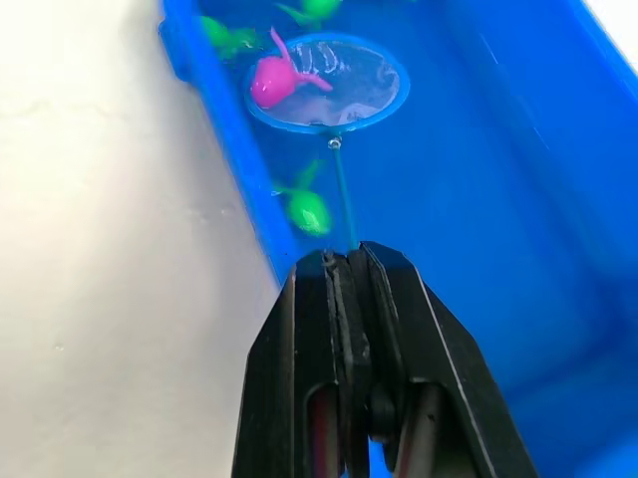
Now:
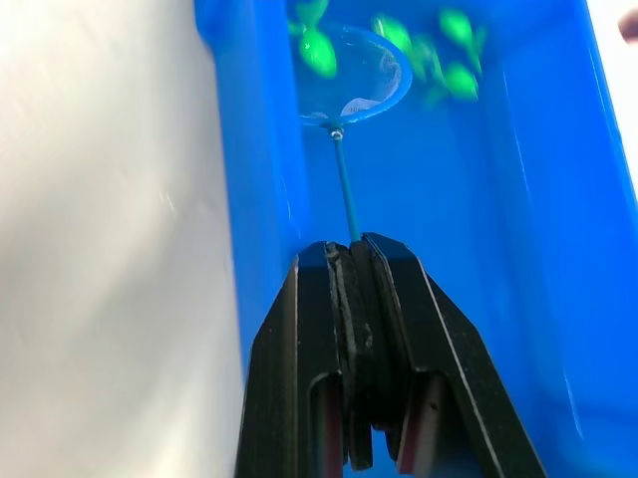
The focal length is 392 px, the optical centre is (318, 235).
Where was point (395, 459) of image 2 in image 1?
on the gripper
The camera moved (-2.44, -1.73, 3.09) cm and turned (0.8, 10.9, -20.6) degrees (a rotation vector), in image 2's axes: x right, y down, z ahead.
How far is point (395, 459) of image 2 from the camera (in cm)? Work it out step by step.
Match in image 1: it moves with the camera, so can't triangulate
Estimated depth ~ 6.6 cm
